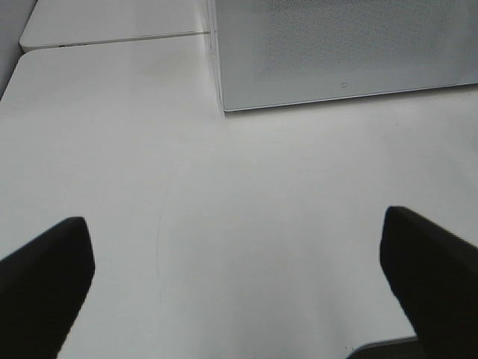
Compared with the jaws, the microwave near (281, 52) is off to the right.
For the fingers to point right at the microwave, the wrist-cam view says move up.
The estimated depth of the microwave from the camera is 46.8 cm.
